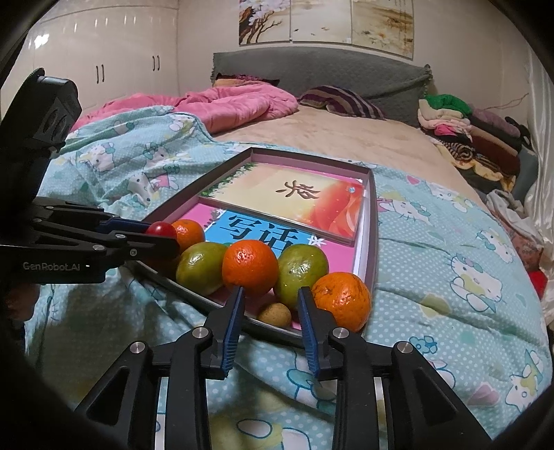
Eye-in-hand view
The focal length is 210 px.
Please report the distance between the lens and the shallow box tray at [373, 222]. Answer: 21.3 centimeters
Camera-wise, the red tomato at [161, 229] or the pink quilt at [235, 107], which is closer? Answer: the red tomato
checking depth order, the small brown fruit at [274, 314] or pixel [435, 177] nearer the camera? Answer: the small brown fruit at [274, 314]
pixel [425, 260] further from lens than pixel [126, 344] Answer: yes
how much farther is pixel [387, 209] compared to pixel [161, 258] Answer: 13.6 centimeters
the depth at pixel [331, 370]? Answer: 6.4 centimeters
